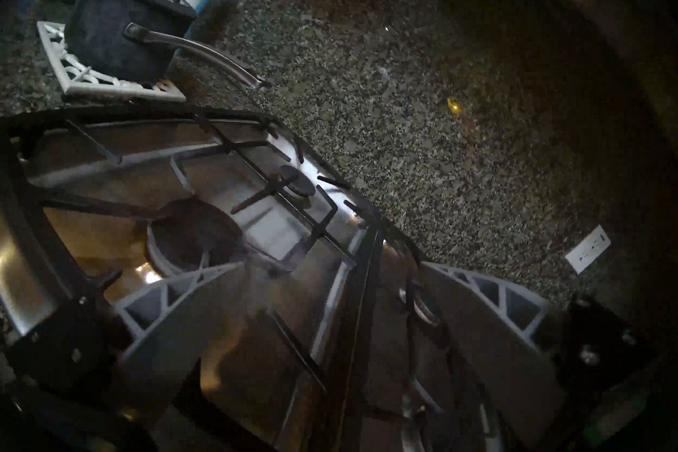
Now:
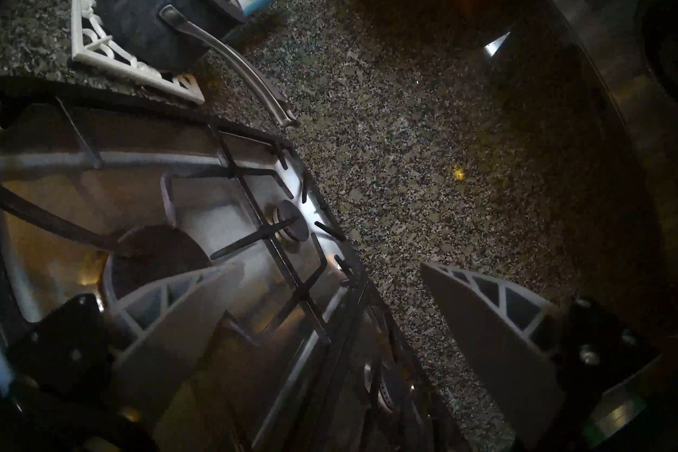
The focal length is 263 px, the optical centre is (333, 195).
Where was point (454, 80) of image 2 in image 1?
[407, 10]
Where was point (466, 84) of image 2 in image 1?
[420, 10]
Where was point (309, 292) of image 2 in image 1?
[326, 229]
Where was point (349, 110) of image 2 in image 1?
[319, 69]
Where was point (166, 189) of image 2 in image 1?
[178, 168]
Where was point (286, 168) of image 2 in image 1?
[277, 138]
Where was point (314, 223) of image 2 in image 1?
[317, 178]
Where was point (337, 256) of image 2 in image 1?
[346, 201]
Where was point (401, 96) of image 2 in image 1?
[363, 40]
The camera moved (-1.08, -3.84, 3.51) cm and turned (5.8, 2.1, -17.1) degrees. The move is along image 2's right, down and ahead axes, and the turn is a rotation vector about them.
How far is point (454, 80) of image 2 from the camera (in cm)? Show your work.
Match in image 1: (407, 10)
Lens distortion: too large to triangulate
Depth ≈ 49.1 cm
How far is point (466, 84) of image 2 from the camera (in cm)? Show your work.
Match in image 1: (420, 10)
Lens distortion: too large to triangulate
Depth ≈ 48.6 cm
